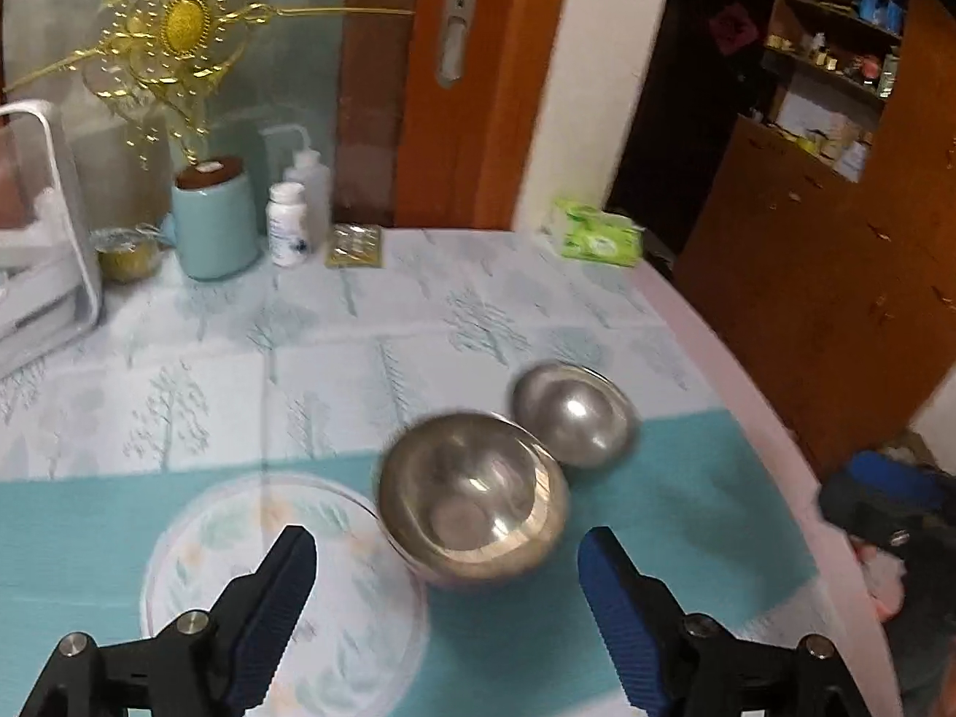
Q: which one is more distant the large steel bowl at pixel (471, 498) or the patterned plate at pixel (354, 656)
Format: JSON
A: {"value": "large steel bowl"}
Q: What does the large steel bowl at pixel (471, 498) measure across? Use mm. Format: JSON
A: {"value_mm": 121}
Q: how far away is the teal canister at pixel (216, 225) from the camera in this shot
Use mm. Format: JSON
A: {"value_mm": 433}
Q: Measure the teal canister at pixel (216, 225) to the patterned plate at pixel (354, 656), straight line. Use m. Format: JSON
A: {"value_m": 0.460}
